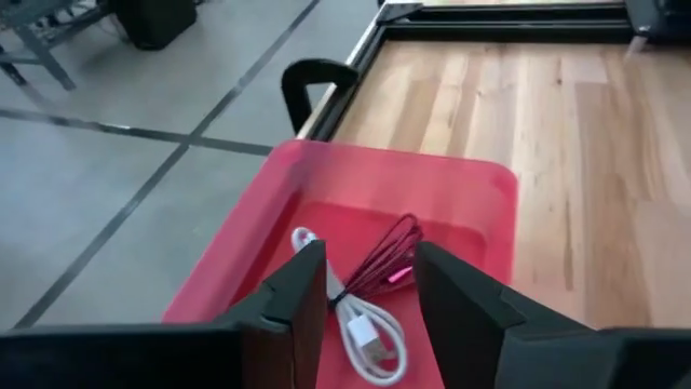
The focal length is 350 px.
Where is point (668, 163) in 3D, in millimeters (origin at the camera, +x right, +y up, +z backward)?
(270, 29, -292)

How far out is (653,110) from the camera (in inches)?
13.15

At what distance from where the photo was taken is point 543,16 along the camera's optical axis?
1.530 ft

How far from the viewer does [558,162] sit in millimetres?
313

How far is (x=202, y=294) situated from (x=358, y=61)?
1.151ft

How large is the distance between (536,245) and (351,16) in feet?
8.972

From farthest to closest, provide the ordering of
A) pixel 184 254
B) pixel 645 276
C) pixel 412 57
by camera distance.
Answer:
1. pixel 184 254
2. pixel 412 57
3. pixel 645 276

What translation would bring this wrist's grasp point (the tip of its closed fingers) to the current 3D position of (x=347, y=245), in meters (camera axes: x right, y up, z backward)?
(-0.011, -0.020, -0.179)

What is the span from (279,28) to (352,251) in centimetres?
279.7

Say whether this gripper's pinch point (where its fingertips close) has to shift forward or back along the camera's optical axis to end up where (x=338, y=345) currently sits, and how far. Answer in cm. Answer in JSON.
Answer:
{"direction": "forward", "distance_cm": 12.4}

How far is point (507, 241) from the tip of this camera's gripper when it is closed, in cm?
13.6

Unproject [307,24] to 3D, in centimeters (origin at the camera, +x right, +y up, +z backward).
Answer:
(-31.2, 131.6, -264.1)

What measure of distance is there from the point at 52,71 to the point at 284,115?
198.8 centimetres

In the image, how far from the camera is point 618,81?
0.369m

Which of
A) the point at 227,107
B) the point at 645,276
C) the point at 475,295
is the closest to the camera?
the point at 475,295

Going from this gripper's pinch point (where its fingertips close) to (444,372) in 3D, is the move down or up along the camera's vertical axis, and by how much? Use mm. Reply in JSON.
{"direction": "down", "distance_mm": 24}

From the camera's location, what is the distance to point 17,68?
9.472 feet

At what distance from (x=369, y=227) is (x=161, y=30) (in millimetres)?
3130

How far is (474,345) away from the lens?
0.230 ft

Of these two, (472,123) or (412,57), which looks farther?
(412,57)

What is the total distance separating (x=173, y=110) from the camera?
2.132 meters

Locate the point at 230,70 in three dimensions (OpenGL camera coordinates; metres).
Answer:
(-0.797, 0.858, -2.354)

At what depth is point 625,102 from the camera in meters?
0.348

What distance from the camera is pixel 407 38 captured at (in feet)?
1.641

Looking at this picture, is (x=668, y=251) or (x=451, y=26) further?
(x=451, y=26)

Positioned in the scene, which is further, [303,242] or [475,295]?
[303,242]

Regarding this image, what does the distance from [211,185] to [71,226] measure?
0.666 metres
